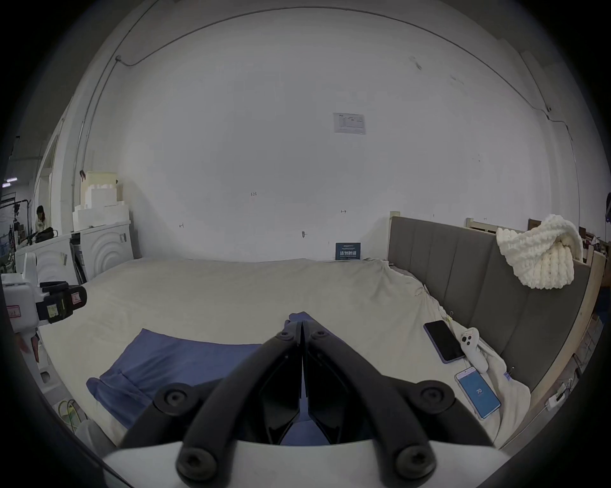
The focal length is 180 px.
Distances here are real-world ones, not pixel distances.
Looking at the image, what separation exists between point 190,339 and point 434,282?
0.879 metres

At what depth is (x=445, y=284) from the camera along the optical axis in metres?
0.522

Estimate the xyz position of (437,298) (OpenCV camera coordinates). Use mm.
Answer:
(511, 211, 559)

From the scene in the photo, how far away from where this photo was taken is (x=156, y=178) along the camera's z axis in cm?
115.1

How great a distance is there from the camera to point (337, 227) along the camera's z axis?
120.7 cm

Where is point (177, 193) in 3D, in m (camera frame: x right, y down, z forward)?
(-1.019, -0.407, 1.179)

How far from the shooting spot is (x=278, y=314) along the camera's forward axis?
58.3cm

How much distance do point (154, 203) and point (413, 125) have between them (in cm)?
222.3

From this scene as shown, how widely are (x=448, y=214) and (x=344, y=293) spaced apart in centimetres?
117.5

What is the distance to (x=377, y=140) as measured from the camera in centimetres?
107.4

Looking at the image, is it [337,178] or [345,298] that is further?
[337,178]

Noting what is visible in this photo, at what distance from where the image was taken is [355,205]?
1174 millimetres

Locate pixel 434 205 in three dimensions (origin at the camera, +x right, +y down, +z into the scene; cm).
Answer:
(98.9, -29.9, 114.8)

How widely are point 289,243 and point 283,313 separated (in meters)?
0.691

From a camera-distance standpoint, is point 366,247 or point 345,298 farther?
point 366,247

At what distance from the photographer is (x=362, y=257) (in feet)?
4.075

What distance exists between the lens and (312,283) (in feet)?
2.710

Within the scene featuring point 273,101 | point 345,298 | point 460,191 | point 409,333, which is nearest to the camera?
point 409,333

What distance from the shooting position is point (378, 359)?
0.361 metres

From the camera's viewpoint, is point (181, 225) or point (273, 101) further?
point (181, 225)

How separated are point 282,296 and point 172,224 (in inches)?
46.81

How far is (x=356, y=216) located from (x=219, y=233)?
0.986 m

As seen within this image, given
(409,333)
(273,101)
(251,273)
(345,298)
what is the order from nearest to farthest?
(409,333)
(345,298)
(251,273)
(273,101)
